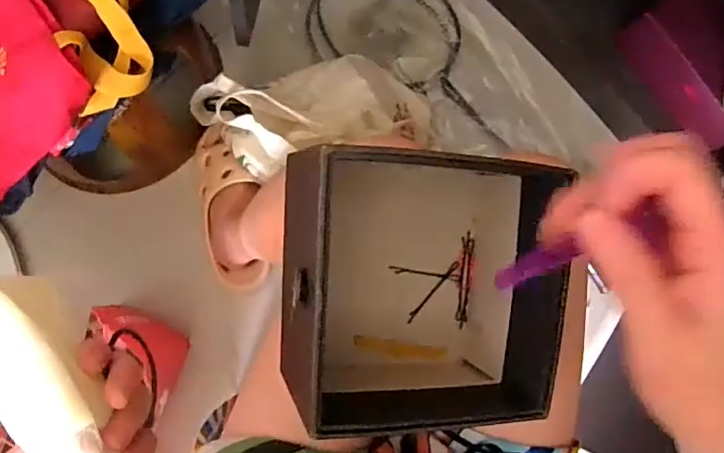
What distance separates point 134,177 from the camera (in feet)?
2.453

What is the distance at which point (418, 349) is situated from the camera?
369 millimetres

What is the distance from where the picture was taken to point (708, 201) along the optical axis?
0.170 meters

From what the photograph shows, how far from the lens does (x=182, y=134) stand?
0.764 m

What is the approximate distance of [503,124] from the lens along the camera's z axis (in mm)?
862

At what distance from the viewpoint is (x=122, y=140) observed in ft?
2.153

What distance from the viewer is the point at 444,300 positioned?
375 millimetres

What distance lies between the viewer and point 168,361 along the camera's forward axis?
69.8 cm

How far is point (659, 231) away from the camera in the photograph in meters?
0.178
